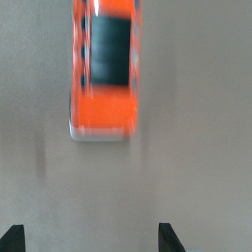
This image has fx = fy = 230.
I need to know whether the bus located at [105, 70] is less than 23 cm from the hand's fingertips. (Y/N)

Y

